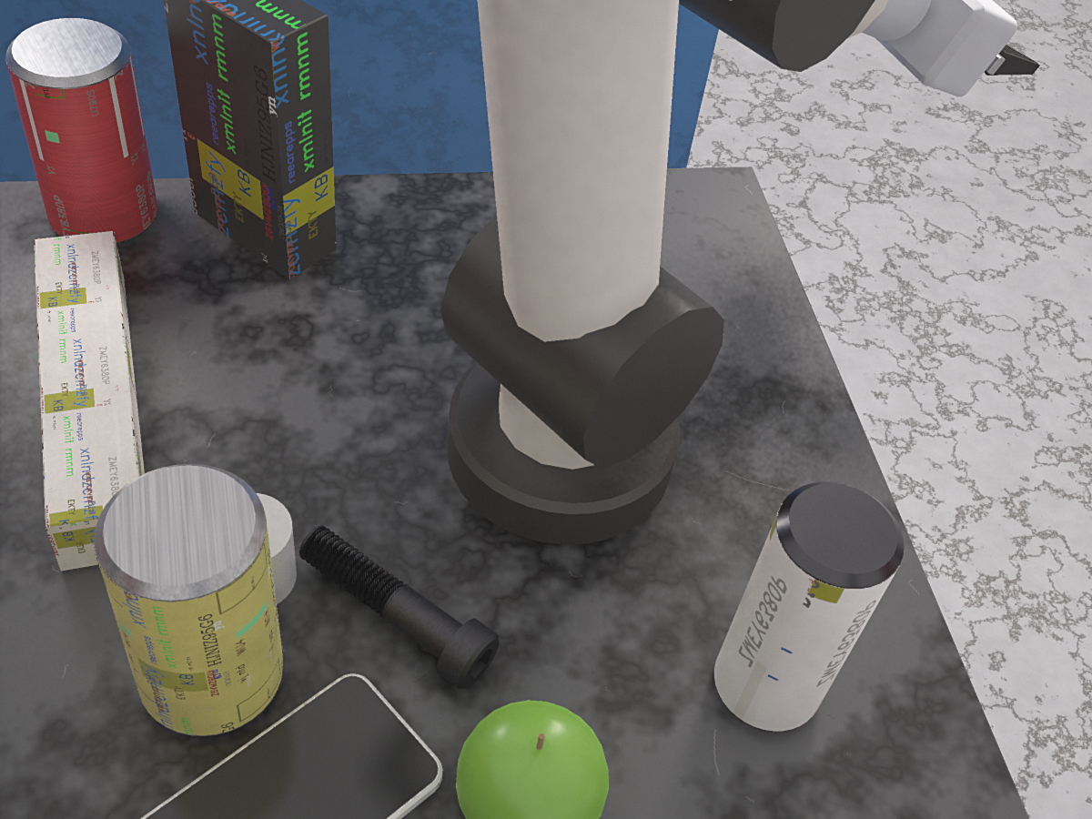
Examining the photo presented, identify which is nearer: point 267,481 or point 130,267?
point 267,481

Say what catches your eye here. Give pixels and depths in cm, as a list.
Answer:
- can (84, 127): 68.4 cm
- bolt (404, 608): 58.0 cm

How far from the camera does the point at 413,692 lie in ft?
1.898

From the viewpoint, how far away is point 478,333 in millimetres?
590

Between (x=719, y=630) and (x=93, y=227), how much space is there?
44.0cm

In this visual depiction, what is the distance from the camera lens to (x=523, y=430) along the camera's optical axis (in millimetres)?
624

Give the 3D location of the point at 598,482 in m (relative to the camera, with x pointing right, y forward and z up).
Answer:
(0.027, 0.628, -0.038)

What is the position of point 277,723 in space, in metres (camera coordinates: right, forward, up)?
(-0.122, 0.553, -0.142)

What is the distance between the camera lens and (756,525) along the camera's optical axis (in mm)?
665

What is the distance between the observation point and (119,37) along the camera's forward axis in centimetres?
69.1

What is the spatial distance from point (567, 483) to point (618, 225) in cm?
17.3

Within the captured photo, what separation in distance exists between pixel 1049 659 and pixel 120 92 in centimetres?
146.5

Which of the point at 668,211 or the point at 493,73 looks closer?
the point at 493,73

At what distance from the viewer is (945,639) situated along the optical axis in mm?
629

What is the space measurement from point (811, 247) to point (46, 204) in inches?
66.04

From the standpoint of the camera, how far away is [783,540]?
496 millimetres

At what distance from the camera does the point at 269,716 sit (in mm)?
563

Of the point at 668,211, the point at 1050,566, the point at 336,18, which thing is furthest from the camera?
the point at 1050,566
